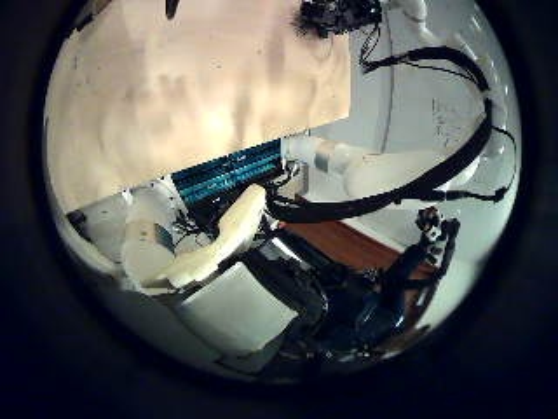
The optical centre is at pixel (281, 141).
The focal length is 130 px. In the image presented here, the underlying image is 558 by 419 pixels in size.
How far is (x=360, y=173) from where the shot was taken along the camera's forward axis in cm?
24.8

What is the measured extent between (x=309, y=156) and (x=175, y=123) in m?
0.34

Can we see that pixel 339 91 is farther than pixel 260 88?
Yes

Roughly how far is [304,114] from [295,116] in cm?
4.0

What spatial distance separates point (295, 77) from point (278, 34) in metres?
0.13

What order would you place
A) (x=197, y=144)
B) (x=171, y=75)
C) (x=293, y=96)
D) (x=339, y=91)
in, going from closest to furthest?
(x=171, y=75) < (x=197, y=144) < (x=293, y=96) < (x=339, y=91)

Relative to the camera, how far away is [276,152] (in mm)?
439

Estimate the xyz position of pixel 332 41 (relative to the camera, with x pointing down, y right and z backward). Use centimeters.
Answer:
(-39.8, 20.3, -42.1)

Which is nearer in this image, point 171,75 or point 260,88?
point 171,75

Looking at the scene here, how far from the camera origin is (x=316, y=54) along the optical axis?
1.252ft

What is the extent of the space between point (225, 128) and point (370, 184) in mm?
315

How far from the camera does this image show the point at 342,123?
3.787ft

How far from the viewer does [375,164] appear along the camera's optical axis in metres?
0.23

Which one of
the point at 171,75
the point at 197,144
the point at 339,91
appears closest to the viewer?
the point at 171,75

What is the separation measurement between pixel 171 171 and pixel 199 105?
5.49 inches

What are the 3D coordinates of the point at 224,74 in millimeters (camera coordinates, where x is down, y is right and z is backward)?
(-131, -111, -228)

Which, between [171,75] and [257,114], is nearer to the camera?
[171,75]

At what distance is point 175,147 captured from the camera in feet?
0.66

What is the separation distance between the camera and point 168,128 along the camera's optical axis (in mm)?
186

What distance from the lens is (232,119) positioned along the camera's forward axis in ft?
0.87

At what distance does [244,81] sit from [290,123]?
0.570ft

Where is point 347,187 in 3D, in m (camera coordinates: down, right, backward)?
(0.107, 0.154, -0.276)

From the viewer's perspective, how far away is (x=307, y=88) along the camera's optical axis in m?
0.39
